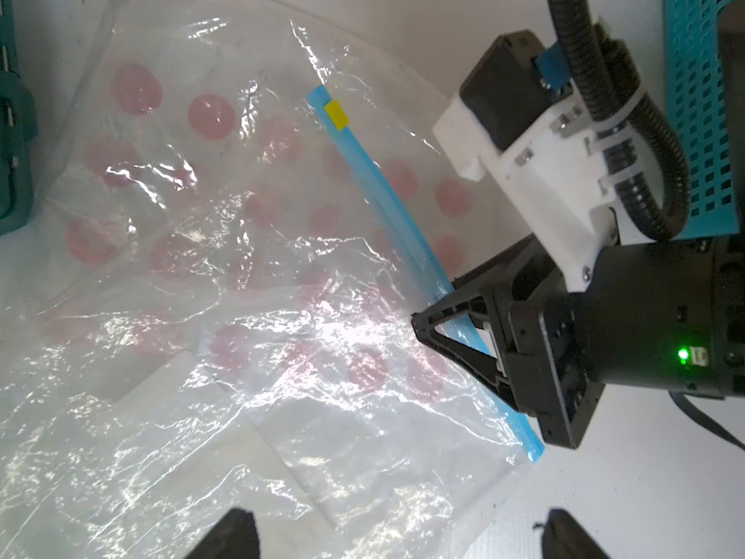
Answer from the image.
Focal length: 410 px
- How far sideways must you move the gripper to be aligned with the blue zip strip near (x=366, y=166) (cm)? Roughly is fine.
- Left: 2cm
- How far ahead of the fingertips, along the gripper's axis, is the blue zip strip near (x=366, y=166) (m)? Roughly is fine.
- ~0.21m
